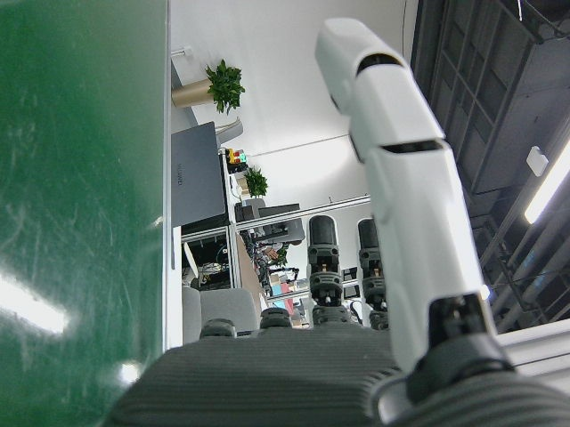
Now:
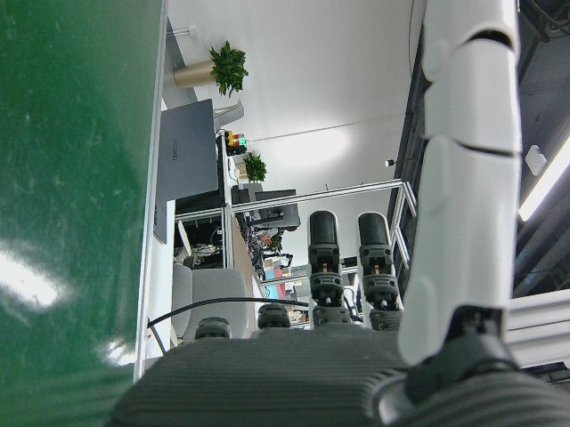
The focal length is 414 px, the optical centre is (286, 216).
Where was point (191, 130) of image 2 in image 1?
[195, 154]
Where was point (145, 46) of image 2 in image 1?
[153, 82]
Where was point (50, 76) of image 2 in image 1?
[64, 130]
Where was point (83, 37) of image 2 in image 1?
[93, 83]
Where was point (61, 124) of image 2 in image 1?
[77, 179]
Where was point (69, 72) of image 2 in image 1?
[83, 122]
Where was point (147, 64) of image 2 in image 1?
[156, 100]
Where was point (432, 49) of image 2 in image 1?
moved
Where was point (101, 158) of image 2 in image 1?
[118, 208]
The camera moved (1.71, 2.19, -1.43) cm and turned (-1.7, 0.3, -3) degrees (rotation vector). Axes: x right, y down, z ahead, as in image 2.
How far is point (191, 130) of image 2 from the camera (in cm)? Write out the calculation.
In image 1: (195, 154)
Lens distortion: small
Corrected for the turn = (195, 154) rotated by (1.7, -0.3, 3) degrees = (196, 137)
Shift in y = 137 - 130 = 7 px, too small to triangulate
Estimated depth: about 116.0 cm
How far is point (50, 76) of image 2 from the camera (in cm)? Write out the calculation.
In image 1: (64, 130)
Lens distortion: small
Corrected for the turn = (64, 130) rotated by (1.7, -0.3, 3) degrees = (65, 105)
Shift in y = 105 - 76 = 29 px
Pixels from centre = 105 - 216 = -111 px
Depth = (focal length * move down - pixels from centre * move ahead) / shift = (414 * 2.19 - (-111) * (-1.43)) / 29 = (906.66 - 158.73) / 29 = 747.93 / 29 = 25.8 cm
